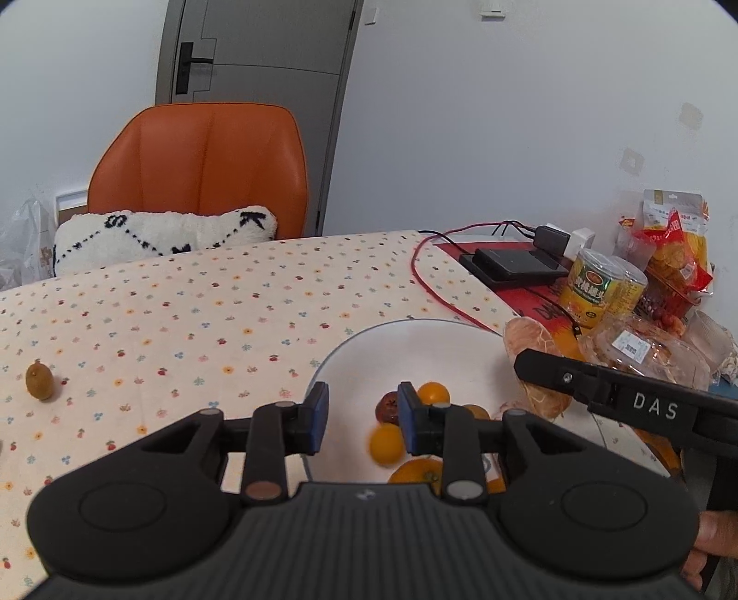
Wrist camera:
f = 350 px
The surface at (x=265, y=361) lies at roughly 25.2 cm from the camera.
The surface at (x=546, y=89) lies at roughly 66.4 cm from the camera.
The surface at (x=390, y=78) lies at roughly 115.1 cm from the camera.
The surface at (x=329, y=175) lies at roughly 168.9 cm from the camera.
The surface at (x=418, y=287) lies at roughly 38.5 cm from the camera.
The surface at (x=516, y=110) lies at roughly 76.1 cm from the camera.
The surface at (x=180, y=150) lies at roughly 57.0 cm from the camera.
